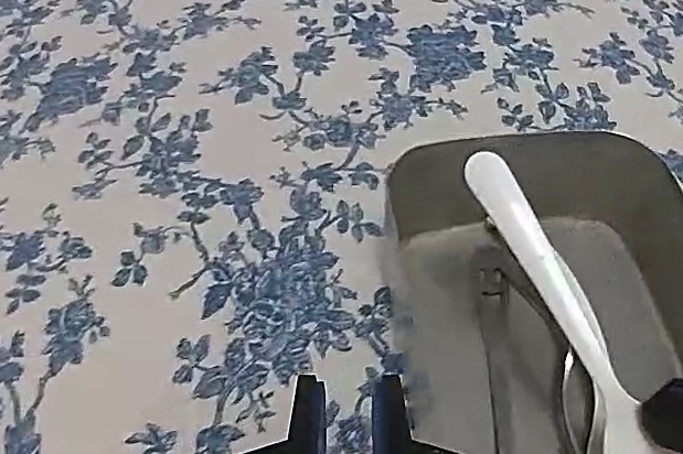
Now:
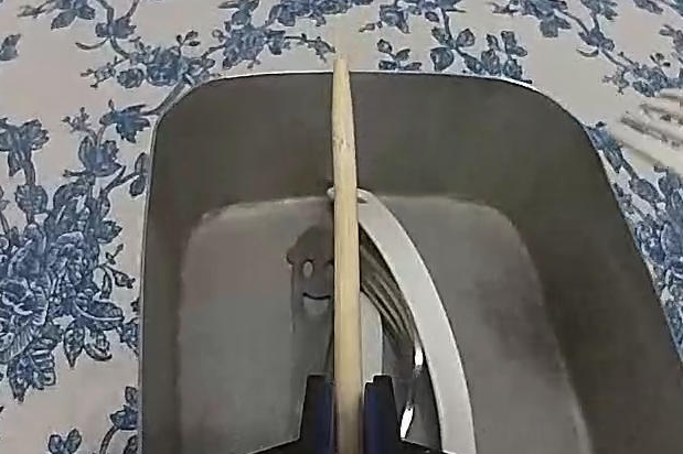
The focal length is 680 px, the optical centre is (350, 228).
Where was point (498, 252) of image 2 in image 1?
[612, 258]
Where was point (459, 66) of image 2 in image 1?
[561, 116]
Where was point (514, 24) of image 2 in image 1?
[596, 75]
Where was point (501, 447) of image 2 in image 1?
[627, 386]
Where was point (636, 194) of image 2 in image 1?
out of view
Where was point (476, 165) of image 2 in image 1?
[589, 192]
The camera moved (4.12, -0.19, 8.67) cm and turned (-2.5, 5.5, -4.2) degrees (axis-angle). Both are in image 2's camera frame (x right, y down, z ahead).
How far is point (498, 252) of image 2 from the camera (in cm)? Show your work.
In image 1: (612, 258)
Lens distortion: too large to triangulate
Estimated depth ≈ 22.5 cm
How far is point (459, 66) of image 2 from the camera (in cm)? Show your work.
In image 1: (561, 116)
Lens distortion: too large to triangulate
Estimated depth ≈ 28.8 cm
